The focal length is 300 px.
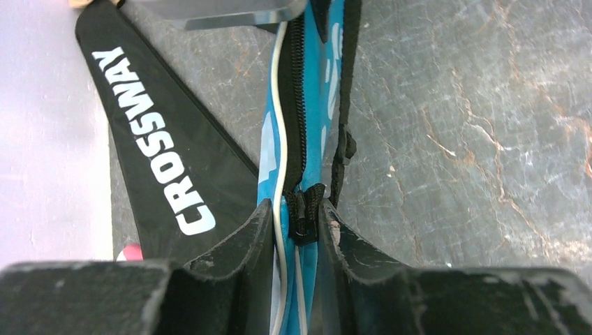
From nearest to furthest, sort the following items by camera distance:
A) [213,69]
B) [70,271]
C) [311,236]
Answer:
[70,271] < [311,236] < [213,69]

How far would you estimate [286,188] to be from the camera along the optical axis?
14.0 cm

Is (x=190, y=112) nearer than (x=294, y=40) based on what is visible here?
No

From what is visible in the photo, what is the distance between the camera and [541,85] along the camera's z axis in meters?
0.266

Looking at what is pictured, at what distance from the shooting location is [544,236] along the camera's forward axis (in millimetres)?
264

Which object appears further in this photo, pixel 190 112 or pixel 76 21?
pixel 76 21

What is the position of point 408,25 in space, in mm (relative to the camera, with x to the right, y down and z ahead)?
(113, -151, 316)

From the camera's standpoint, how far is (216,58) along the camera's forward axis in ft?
1.411

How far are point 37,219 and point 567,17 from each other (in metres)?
0.706

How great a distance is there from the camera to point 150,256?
412mm

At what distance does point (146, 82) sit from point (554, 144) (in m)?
0.515

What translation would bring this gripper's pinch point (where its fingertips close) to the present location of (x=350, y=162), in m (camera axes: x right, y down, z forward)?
(0.059, -0.026, 0.193)

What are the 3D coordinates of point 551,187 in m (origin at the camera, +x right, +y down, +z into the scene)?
(0.220, 0.017, 0.262)

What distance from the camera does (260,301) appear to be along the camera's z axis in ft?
0.284

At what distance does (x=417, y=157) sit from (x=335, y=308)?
264 mm

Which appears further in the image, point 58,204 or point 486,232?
point 58,204

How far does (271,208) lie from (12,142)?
20.85 inches

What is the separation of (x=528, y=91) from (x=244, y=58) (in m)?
0.324

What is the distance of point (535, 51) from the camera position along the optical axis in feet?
0.880

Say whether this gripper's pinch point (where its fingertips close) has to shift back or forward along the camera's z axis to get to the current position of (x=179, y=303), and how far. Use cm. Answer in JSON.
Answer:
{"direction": "back", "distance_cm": 11.1}

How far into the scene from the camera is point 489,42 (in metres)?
0.283

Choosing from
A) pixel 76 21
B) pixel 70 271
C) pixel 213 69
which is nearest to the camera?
pixel 70 271

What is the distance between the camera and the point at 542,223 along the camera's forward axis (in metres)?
0.264

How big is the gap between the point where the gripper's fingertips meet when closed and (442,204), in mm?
209

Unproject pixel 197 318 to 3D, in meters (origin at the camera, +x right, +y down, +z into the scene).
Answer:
(-0.015, 0.022, 0.044)

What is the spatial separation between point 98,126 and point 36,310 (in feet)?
2.080

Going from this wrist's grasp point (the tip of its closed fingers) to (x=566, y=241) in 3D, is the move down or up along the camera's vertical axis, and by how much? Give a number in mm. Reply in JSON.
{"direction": "down", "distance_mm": 45}
